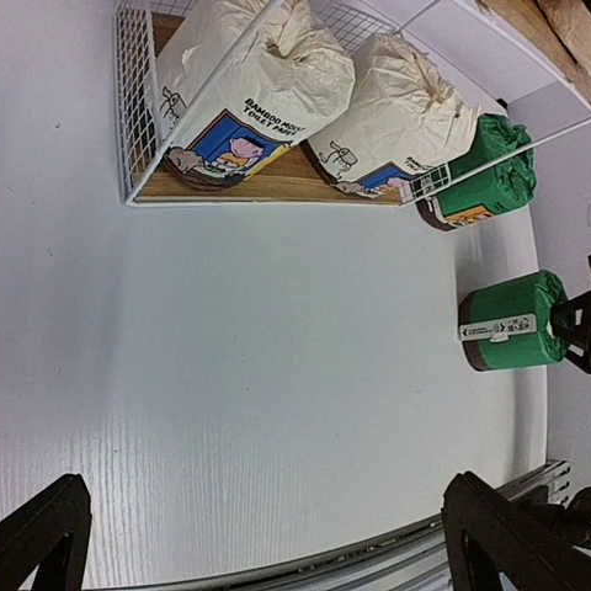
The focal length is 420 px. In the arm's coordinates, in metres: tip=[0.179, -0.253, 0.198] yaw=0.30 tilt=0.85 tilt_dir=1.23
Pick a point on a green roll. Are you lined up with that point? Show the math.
Green roll: pixel (531, 294)
Going straight down, the gripper lands at: (99, 417)
Gap right in the image ≈ 0.404 m
Gap up in the image ≈ 0.108 m
Image right, in the arm's axes = (cos(yaw), sin(yaw)) = (cos(0.30), sin(0.30)) = (0.955, 0.296)
Image up, in the arm's axes = (-sin(yaw), cos(yaw)) = (-0.296, 0.955)
Move = gap right × image right + gap up × image up = 0.404 × (0.955, 0.296) + 0.108 × (-0.296, 0.955) = (0.354, 0.223) m
New position = tip + move = (0.179, -0.253) + (0.354, 0.223) = (0.533, -0.030) m
Length of the move = √(0.354² + 0.223²) = 0.418 m
Lined up (within 0.02 m)? 0.418 ≥ 0.02, so no
